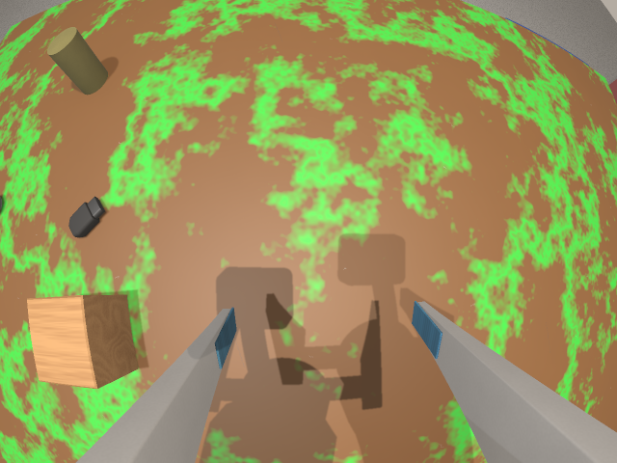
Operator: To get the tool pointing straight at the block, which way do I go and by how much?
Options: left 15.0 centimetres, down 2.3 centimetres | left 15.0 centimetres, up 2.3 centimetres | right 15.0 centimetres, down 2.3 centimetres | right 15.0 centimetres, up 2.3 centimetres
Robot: left 15.0 centimetres, down 2.3 centimetres
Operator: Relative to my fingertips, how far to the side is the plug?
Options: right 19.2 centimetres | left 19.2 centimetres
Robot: left 19.2 centimetres
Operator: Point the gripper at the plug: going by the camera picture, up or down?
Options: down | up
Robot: up
